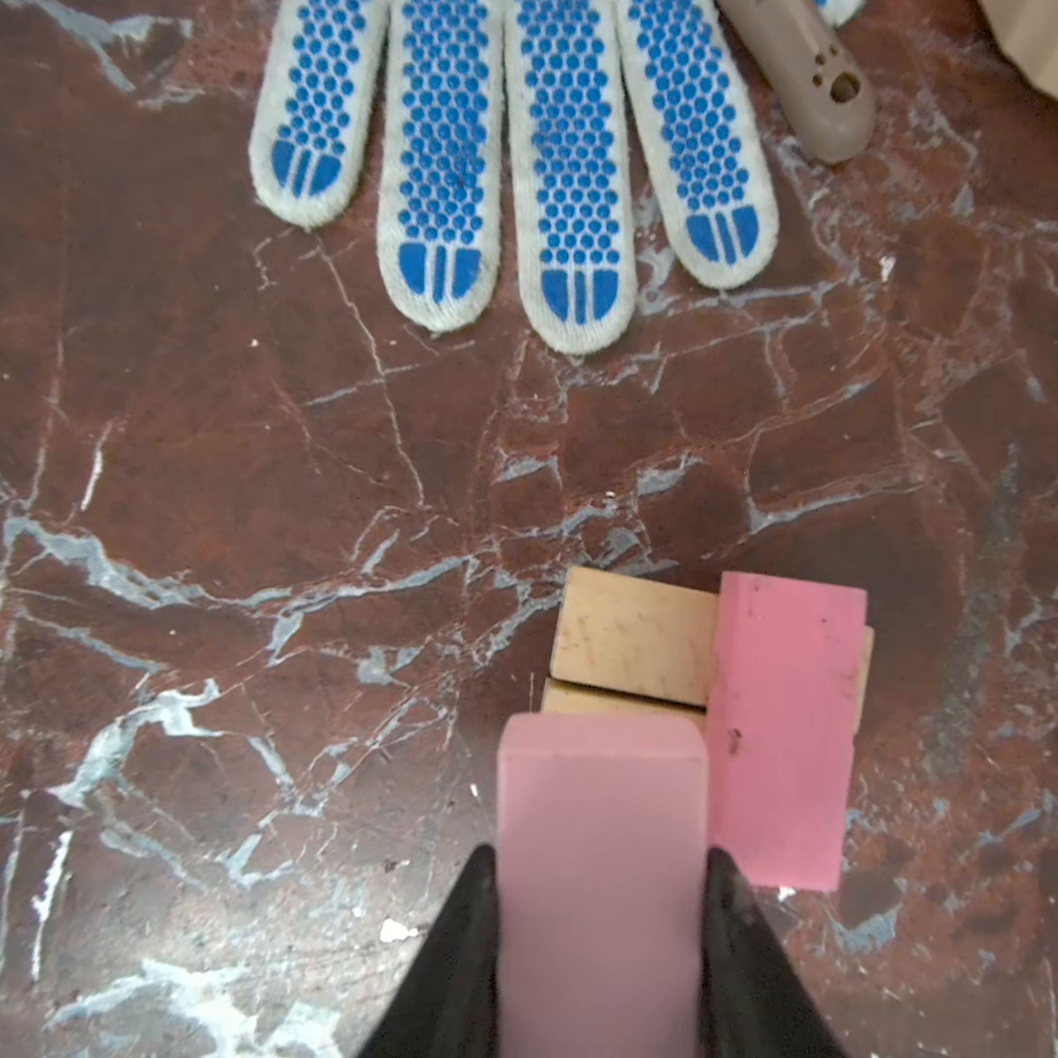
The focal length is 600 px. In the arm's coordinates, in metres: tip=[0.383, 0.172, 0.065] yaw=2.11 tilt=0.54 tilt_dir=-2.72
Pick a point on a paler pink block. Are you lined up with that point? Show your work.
Paler pink block: at (601, 805)
Going straight down, the gripper lands at: (585, 875)
Error right in the picture ≈ 0.001 m
Error up in the picture ≈ 0.016 m
Picture right, in the arm's axes = (cos(yaw), sin(yaw)) = (cos(2.11), sin(2.11)) = (-0.513, 0.858)
Picture up, in the arm's axes = (-sin(yaw), cos(yaw)) = (-0.858, -0.513)
Move = error right × picture right + error up × picture up = 0.001 × (-0.513, 0.858) + 0.016 × (-0.858, -0.513) = (-0.014, -0.007) m
Target = tip + move = (0.383, 0.172) + (-0.014, -0.007) = (0.369, 0.165) m
Length of the move = √((-0.014)² + (-0.007)²) = 0.016 m
Lined up (within 0.02 m)? 0.016 < 0.02, so yes
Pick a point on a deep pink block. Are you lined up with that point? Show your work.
Deep pink block: at (784, 724)
Going straight down, the gripper lands at: (585, 875)
Error right in the picture ≈ 0.044 m
Error up in the picture ≈ 0.015 m
Picture right, in the arm's axes = (cos(yaw), sin(yaw)) = (cos(2.11), sin(2.11)) = (-0.513, 0.858)
Picture up, in the arm's axes = (-sin(yaw), cos(yaw)) = (-0.858, -0.513)
Move = error right × picture right + error up × picture up = 0.044 × (-0.513, 0.858) + 0.015 × (-0.858, -0.513) = (-0.035, 0.030) m
Target = tip + move = (0.383, 0.172) + (-0.035, 0.030) = (0.348, 0.202) m
Length of the move = √((-0.035)² + 0.030²) = 0.046 m
Lined up (within 0.02 m)? 0.046 ≥ 0.02, so no
